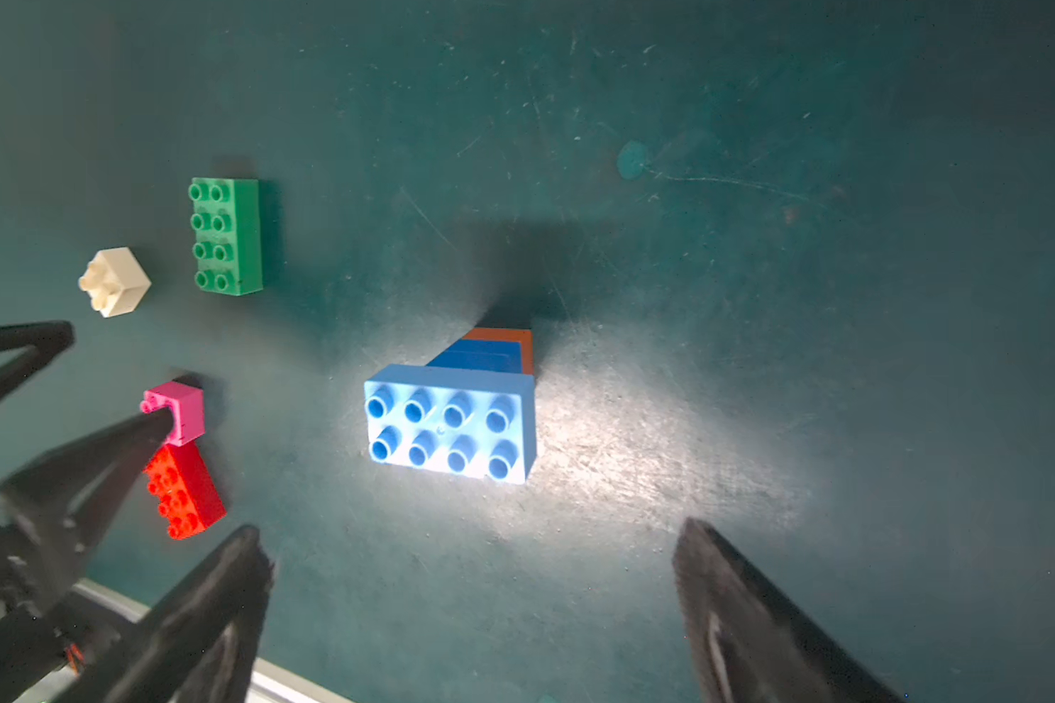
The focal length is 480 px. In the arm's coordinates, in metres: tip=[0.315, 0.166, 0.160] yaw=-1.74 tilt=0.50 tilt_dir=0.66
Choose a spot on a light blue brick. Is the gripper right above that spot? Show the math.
Light blue brick: at (494, 399)
Where the gripper would land: (577, 353)
Error right in the image ≈ -0.018 m
Error up in the image ≈ 0.002 m
Image right, in the arm's axes = (cos(yaw), sin(yaw)) = (cos(-1.74), sin(-1.74)) = (-0.168, -0.986)
Image up, in the arm's axes = (-sin(yaw), cos(yaw)) = (0.986, -0.168)
Move = error right × image right + error up × image up = -0.018 × (-0.168, -0.986) + 0.002 × (0.986, -0.168) = (0.005, 0.017) m
Target = tip + move = (0.315, 0.166) + (0.005, 0.017) = (0.320, 0.183) m
Length of the move = √(0.005² + 0.017²) = 0.018 m
Lined up (within 0.02 m)? 0.018 < 0.02, so yes
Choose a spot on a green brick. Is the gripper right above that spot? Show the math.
Green brick: at (224, 221)
Where the gripper would land: (577, 353)
Error right in the image ≈ -0.203 m
Error up in the image ≈ 0.059 m
Image right, in the arm's axes = (cos(yaw), sin(yaw)) = (cos(-1.74), sin(-1.74)) = (-0.168, -0.986)
Image up, in the arm's axes = (-sin(yaw), cos(yaw)) = (0.986, -0.168)
Move = error right × image right + error up × image up = -0.203 × (-0.168, -0.986) + 0.059 × (0.986, -0.168) = (0.092, 0.190) m
Target = tip + move = (0.315, 0.166) + (0.092, 0.190) = (0.407, 0.356) m
Length of the move = √(0.092² + 0.190²) = 0.211 m
Lined up (within 0.02 m)? 0.211 ≥ 0.02, so no
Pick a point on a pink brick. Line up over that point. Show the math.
Pink brick: at (191, 422)
Where the gripper would land: (577, 353)
Error right in the image ≈ -0.262 m
Error up in the image ≈ -0.073 m
Image right, in the arm's axes = (cos(yaw), sin(yaw)) = (cos(-1.74), sin(-1.74)) = (-0.168, -0.986)
Image up, in the arm's axes = (-sin(yaw), cos(yaw)) = (0.986, -0.168)
Move = error right × image right + error up × image up = -0.262 × (-0.168, -0.986) + (-0.073) × (0.986, -0.168) = (-0.028, 0.271) m
Target = tip + move = (0.315, 0.166) + (-0.028, 0.271) = (0.287, 0.437) m
Length of the move = √((-0.028)² + 0.271²) = 0.272 m
Already lined up (within 0.02 m)? 0.272 ≥ 0.02, so no
